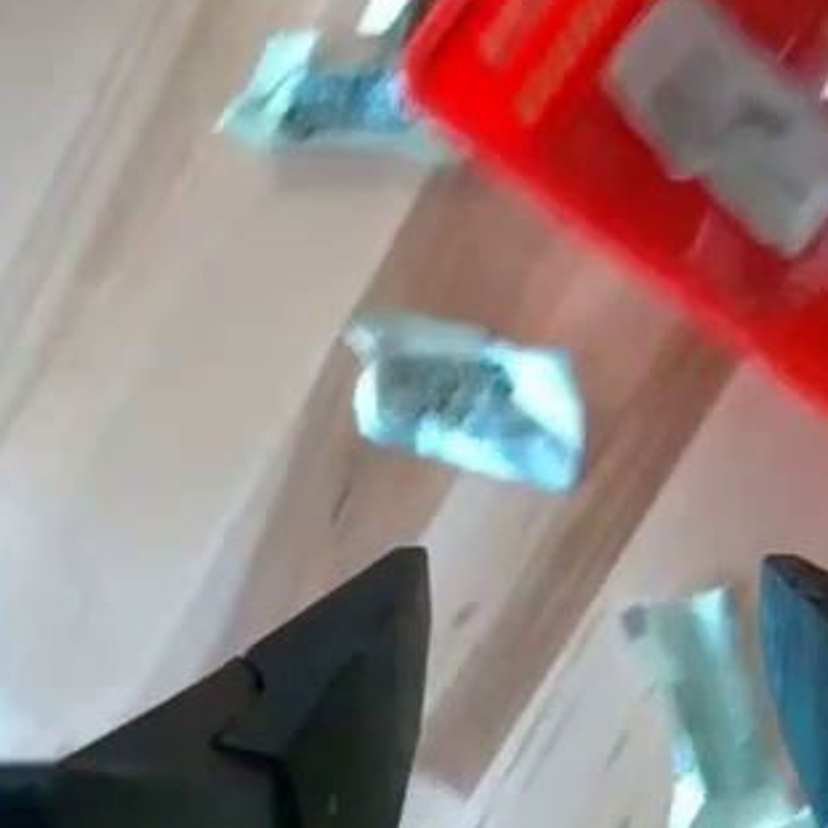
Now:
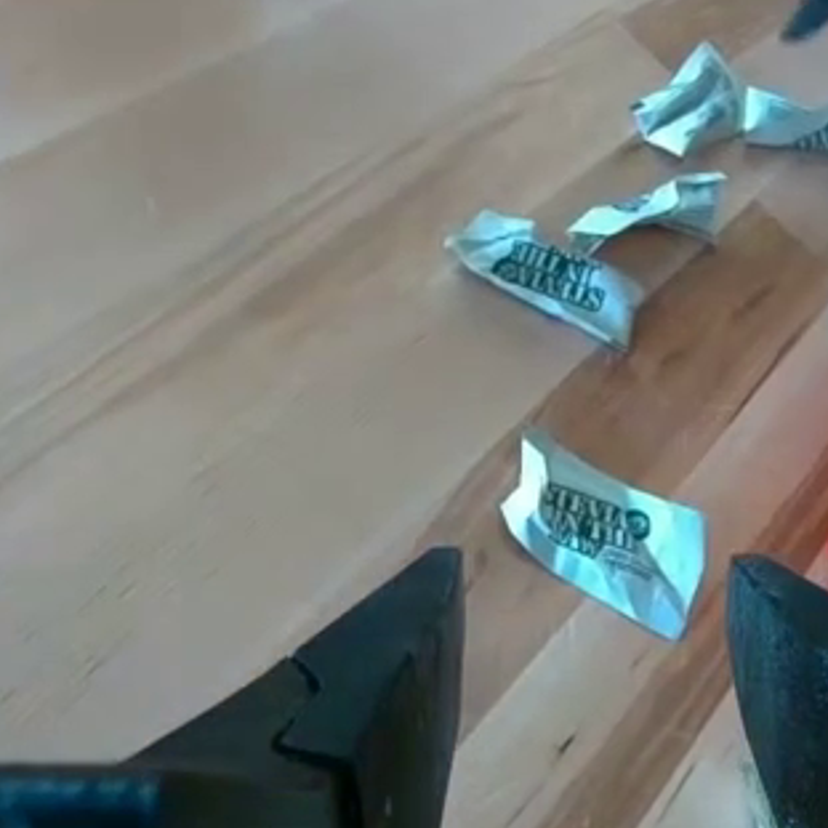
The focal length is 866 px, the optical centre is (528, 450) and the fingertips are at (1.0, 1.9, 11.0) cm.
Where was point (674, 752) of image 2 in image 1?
[580, 600]
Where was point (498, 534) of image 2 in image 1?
[356, 435]
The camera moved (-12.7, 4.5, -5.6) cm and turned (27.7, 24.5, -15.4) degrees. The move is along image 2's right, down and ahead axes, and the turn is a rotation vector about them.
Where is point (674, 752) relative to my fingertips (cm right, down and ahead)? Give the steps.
In image 1: (580, 600)
Lens distortion: small
Without the rotation = (580, 600) rotated by (-27.7, -24.5, 15.4) degrees = (21, 1109)
Shift in x = 21 - 674 = -653 px
Pixels from centre = 21 - 528 = -507 px
Depth = (focal length · move right - pixels from centre · move ahead) / shift = (866 · (-12.7) - (-507) · (-5.6)) / (-653) = (-10998.2 - 2839.2) / (-653) = -13837.4 / (-653) = 21.2 cm
Right of the camera = (x - centre x) · depth / focal length = (674 - 528) · 21.2 / 866 = 3.6 cm
Down from the camera = (y - centre y) · depth / focal length = (752 - 450) · 21.2 / 866 = 7.4 cm
Offset = (right, down, depth) - fingertips = (3.6, 7.4, 21.2) - (1.0, 1.9, 11.0) = (2.6, 5.5, 10.2) cm
Between the fingers? no
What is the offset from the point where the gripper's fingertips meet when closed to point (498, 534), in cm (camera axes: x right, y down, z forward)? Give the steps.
In image 1: (356, 435)
Lens distortion: small
Without the rotation = (356, 435) rotated by (-27.7, -24.5, 15.4) degrees = (-204, 807)
Shift in x = -204 - 498 = -702 px
Pixels from centre = -204 - 528 = -732 px
Depth = (focal length · move right - pixels from centre · move ahead) / shift = (866 · (-12.7) - (-732) · (-5.6)) / (-702) = (-10998.2 - 4099.2) / (-702) = -15097.4 / (-702) = 21.5 cm
Right of the camera = (x - centre x) · depth / focal length = (498 - 528) · 21.5 / 866 = -0.7 cm
Down from the camera = (y - centre y) · depth / focal length = (534 - 450) · 21.5 / 866 = 2.1 cm
Offset = (right, down, depth) - fingertips = (-0.7, 2.1, 21.5) - (1.0, 1.9, 11.0) = (-1.7, 0.2, 10.5) cm
Between the fingers? no
